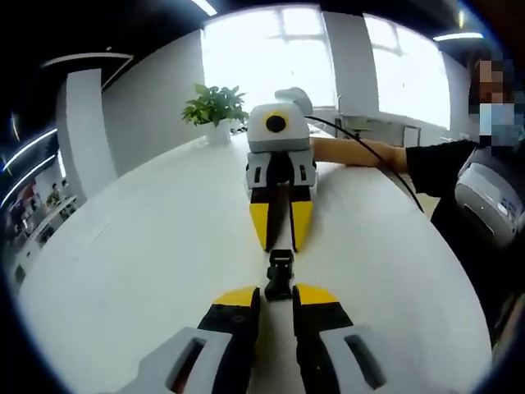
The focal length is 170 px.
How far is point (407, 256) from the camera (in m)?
0.12
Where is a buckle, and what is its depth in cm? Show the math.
Pixel: (279, 274)
Endpoints: (266, 274), (292, 276)
Size in pixels = sqrt((292 - 266)^2 + (276 - 274)^2) = 26 px
Physical size ≈ 2.0 cm
Depth = focal length * physical size / size in pixels = 170 * 2.0 / 26 = 13.1 cm
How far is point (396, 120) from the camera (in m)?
1.76
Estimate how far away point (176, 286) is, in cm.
13.4
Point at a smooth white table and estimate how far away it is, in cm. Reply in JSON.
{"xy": [148, 246], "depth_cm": 18.8}
